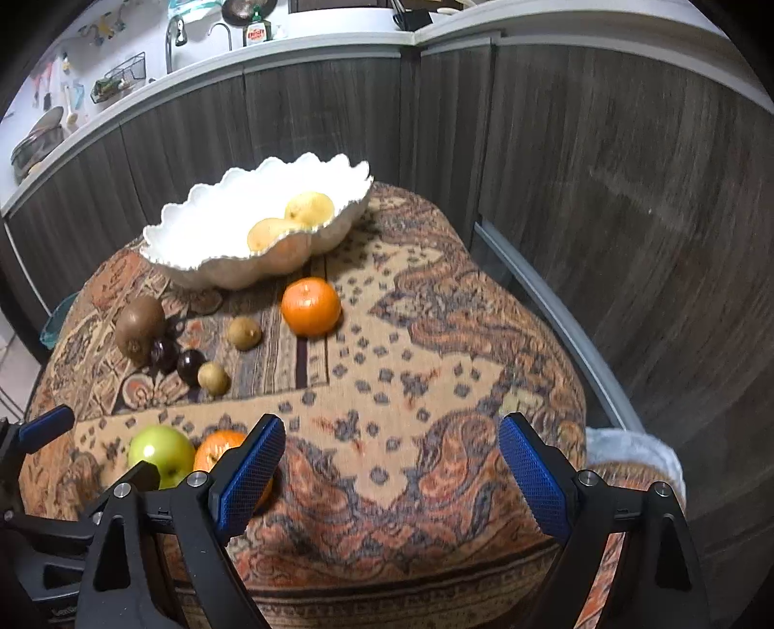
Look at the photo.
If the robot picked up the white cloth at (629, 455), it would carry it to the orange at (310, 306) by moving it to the left in the frame.
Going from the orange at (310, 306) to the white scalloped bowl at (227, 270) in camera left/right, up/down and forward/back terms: 7.5 cm left, 3.1 cm up and 0.3 cm forward.
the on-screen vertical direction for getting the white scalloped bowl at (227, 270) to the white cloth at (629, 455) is down
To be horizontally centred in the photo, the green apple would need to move right.
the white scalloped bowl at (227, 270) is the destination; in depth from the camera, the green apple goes farther
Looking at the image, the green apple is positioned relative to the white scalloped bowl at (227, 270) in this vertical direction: down.
